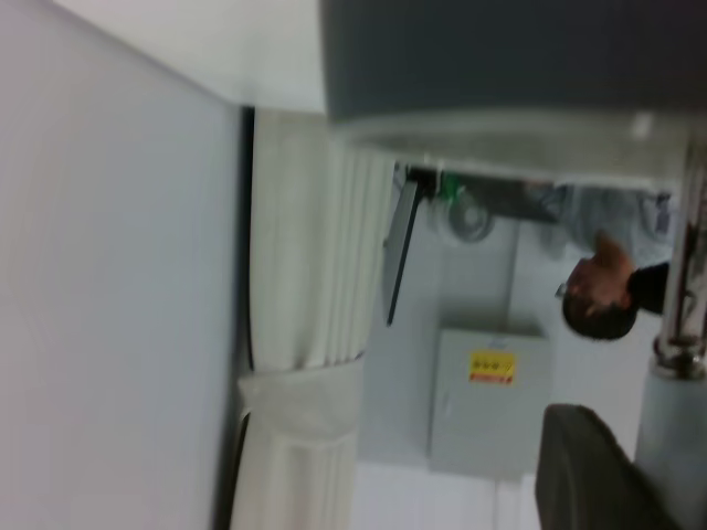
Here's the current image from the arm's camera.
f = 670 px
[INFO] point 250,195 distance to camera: 87.2 cm
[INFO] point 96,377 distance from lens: 52.5 cm
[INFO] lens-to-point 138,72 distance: 53.1 cm
